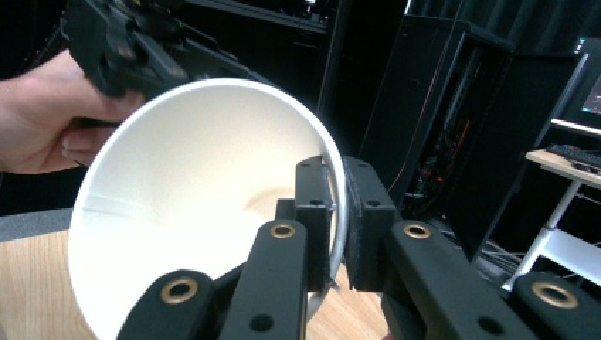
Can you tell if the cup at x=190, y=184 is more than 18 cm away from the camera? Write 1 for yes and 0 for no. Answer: 0
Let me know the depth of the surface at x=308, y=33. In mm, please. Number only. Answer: 1440
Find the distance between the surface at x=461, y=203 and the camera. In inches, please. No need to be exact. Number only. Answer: 71
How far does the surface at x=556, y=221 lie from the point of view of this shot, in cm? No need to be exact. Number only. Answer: 139
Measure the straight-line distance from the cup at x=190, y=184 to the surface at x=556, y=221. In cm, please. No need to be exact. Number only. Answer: 176
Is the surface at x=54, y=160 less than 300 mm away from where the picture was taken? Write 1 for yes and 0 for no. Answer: 1
